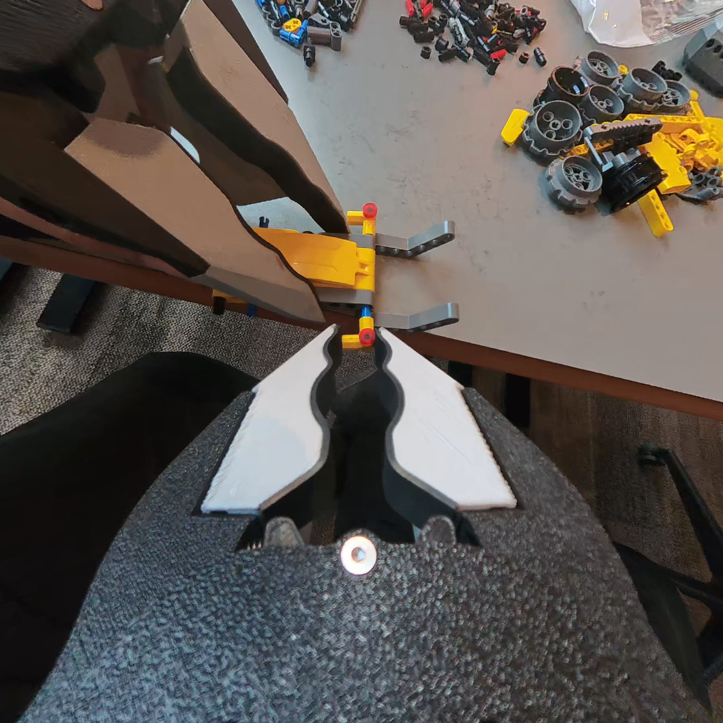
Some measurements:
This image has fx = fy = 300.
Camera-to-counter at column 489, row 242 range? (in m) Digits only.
0.193
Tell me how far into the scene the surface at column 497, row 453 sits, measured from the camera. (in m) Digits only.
0.075
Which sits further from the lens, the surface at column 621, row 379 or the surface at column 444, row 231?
surface at column 621, row 379
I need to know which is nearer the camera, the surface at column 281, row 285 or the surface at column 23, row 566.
surface at column 281, row 285
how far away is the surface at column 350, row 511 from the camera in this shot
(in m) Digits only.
0.225
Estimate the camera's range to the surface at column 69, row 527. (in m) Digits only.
0.200
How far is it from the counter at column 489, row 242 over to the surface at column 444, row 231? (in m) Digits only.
0.054
